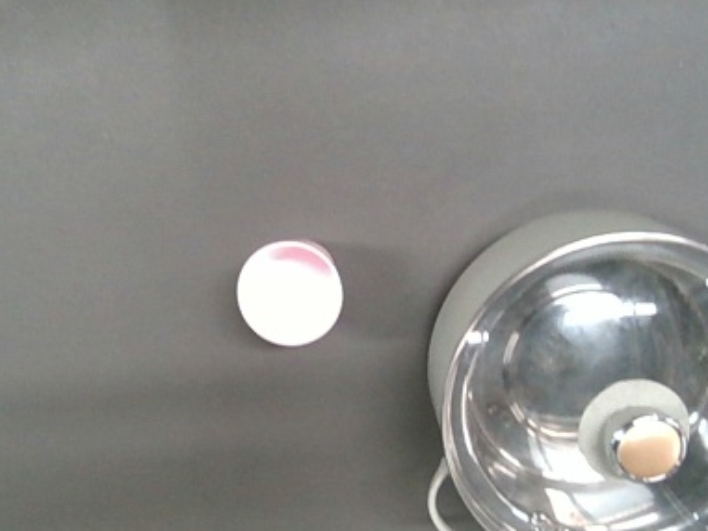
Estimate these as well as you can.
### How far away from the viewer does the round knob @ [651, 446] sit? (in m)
Measured from the camera, the round knob @ [651, 446] is 0.425 m away.

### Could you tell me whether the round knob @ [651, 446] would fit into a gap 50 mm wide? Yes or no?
Yes

